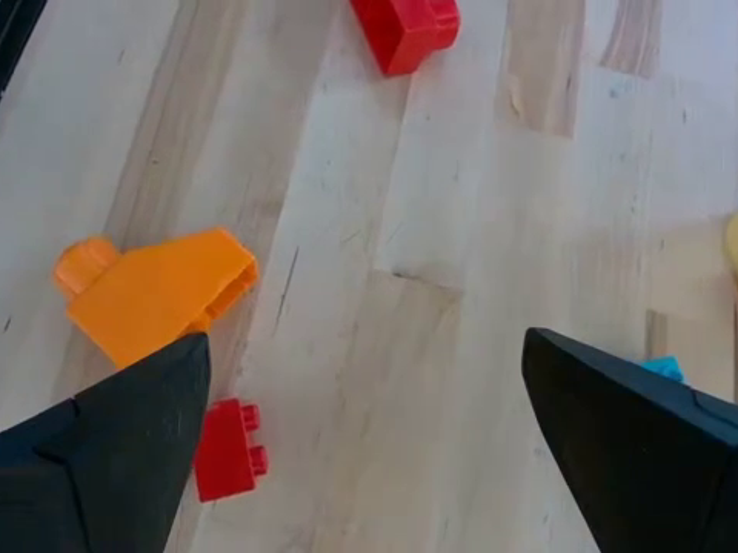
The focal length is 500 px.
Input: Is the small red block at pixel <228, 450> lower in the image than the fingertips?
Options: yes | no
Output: yes
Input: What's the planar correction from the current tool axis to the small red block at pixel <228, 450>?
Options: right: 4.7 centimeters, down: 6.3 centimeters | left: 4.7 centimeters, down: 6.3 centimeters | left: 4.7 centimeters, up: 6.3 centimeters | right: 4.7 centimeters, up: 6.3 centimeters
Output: left: 4.7 centimeters, down: 6.3 centimeters
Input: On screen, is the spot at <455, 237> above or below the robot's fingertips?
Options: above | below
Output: above
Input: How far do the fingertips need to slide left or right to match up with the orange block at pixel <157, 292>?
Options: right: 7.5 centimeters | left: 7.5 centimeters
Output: left: 7.5 centimeters
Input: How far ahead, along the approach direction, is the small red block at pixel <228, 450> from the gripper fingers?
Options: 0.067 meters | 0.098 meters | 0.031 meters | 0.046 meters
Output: 0.046 meters
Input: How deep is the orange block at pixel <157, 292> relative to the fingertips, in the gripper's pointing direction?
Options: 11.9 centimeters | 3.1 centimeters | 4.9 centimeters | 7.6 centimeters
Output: 7.6 centimeters
